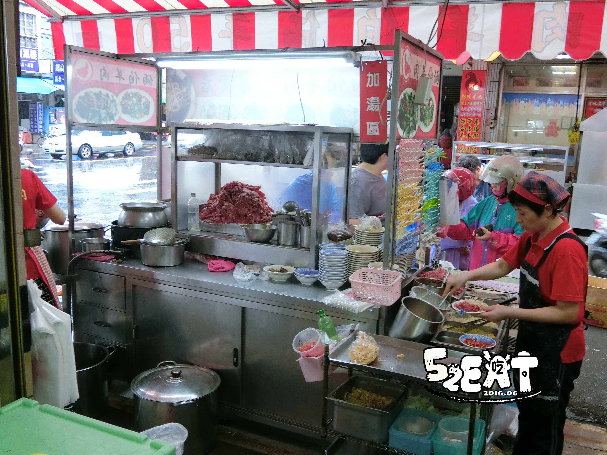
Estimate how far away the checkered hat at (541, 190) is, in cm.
236.0
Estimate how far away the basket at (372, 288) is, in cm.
253.6
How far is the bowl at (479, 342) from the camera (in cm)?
241.5
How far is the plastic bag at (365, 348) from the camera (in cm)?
225.0
